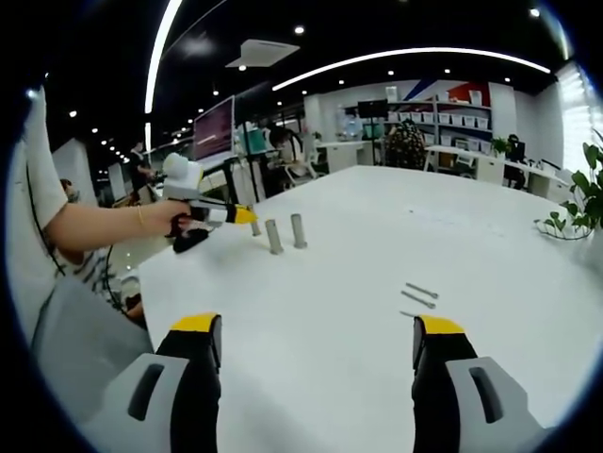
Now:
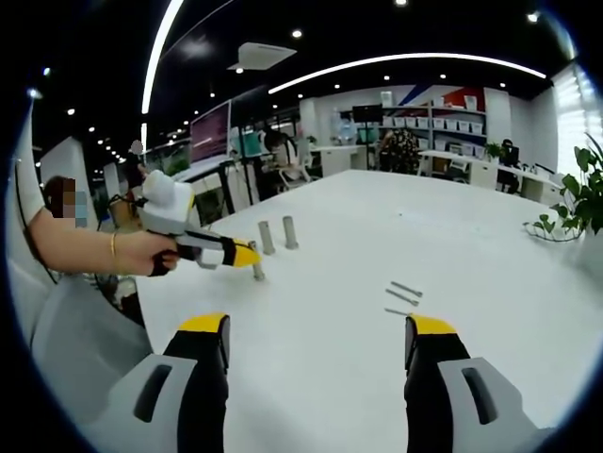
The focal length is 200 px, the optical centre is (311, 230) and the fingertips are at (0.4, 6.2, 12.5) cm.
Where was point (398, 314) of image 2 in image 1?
[412, 317]
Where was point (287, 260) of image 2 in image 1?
[296, 259]
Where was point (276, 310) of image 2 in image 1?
[284, 310]
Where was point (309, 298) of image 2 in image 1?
[319, 299]
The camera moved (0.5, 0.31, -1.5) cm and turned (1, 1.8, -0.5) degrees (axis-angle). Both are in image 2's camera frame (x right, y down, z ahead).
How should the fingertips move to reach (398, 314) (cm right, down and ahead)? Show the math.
Same point in image 1: (412, 317)
Lens distortion: too large to triangulate
Depth: about 22.1 cm
Right of the camera: about 11.1 cm
Down from the camera: about 10.7 cm
From the fingertips = (right, down, depth) - fingertips = (11.1, 10.7, 22.1) - (0.4, 6.2, 12.5) = (10.7, 4.5, 9.6) cm
Between the fingers? no
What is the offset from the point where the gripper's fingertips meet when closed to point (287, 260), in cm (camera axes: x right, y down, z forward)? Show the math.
Same point in image 1: (296, 259)
Lens distortion: small
Without the rotation = (296, 259) rotated by (-1, -1.8, 0.5) degrees = (289, 263)
Parallax in y = 263 - 260 = 3 px, too small to triangulate
Depth: about 36.4 cm
Right of the camera: about -4.3 cm
Down from the camera: about 5.6 cm
From the fingertips = (right, down, depth) - fingertips = (-4.3, 5.6, 36.4) - (0.4, 6.2, 12.5) = (-4.7, -0.6, 23.9) cm
Between the fingers? no
